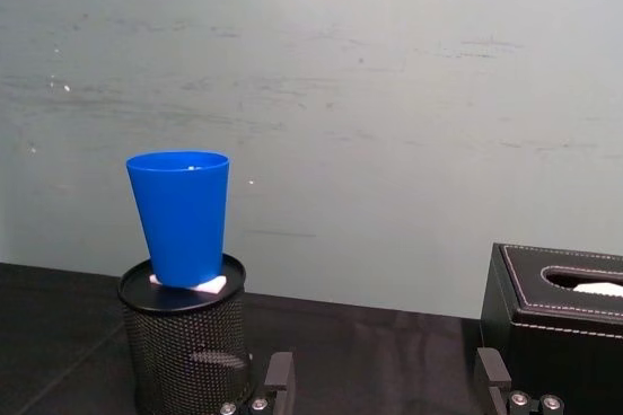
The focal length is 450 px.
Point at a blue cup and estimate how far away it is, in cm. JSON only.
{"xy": [181, 214], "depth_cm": 26.7}
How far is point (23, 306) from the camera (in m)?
0.44
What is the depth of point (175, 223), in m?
0.27
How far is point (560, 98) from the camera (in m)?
0.66
